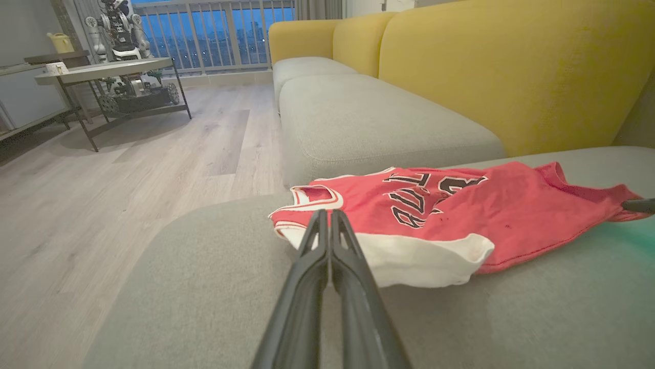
**I want the depth gap: how far behind point x=184, y=337 is the point at pixel x=486, y=66?**
The point at pixel x=486, y=66 is farther from the camera than point x=184, y=337 by 20.4 in.

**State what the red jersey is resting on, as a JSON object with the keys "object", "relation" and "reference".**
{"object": "red jersey", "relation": "on", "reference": "grey sofa seat"}

**i need the depth for point x=167, y=317**
The range from the camera to point x=167, y=317 is 9.4 in.

**Distance of the point at pixel x=102, y=69 from the lens?**
The point at pixel x=102, y=69 appears at a camera distance of 52.5 in.

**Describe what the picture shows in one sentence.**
A gripper reaches toward a red and white sleeveless jersey lying on a grey sofa seat with a yellow backrest, in a room with a light wood floor and a railing beyond the window.

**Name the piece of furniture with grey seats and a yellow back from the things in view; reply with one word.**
Sofa

